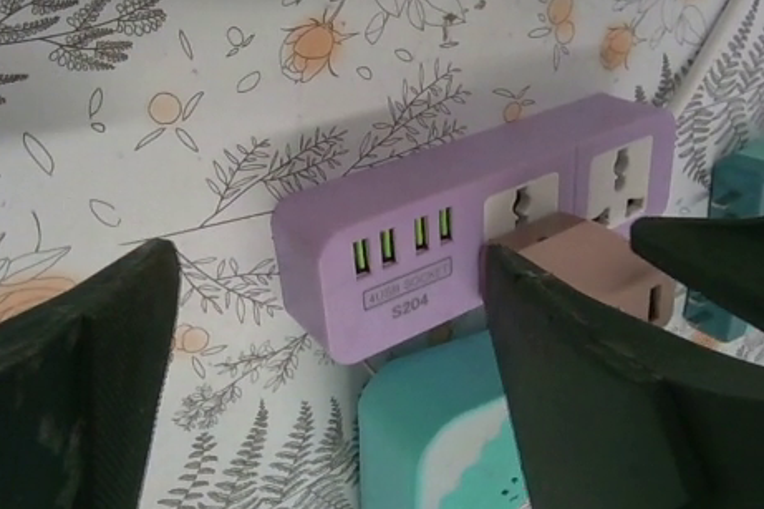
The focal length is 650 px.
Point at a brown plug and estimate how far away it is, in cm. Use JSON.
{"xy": [582, 266], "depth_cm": 19.8}
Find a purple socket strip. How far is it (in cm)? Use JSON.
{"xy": [446, 231], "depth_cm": 20.9}
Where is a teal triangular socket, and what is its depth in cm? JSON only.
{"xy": [438, 479], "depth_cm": 21.7}
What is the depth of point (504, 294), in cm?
12.9
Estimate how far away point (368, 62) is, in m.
0.209
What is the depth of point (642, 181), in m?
0.249
